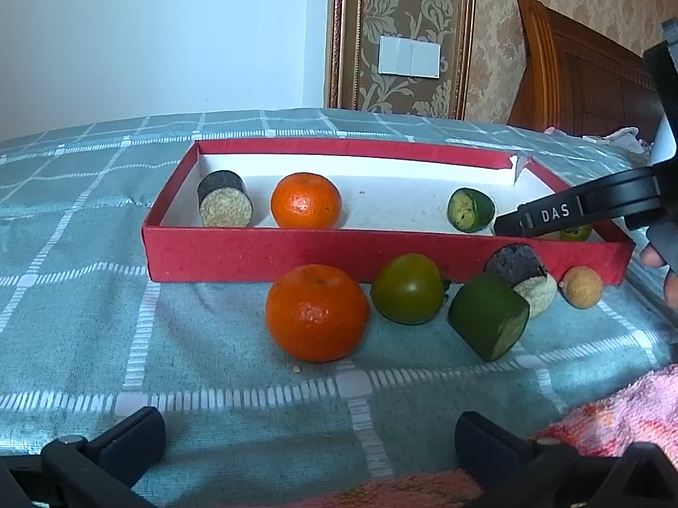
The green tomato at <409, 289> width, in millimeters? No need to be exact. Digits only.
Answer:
33
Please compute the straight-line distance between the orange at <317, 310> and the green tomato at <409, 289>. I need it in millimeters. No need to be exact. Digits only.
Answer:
50
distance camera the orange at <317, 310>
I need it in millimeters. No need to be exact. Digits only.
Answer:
172
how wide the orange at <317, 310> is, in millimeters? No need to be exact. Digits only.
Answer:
42
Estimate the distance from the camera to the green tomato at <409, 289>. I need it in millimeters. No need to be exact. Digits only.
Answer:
197
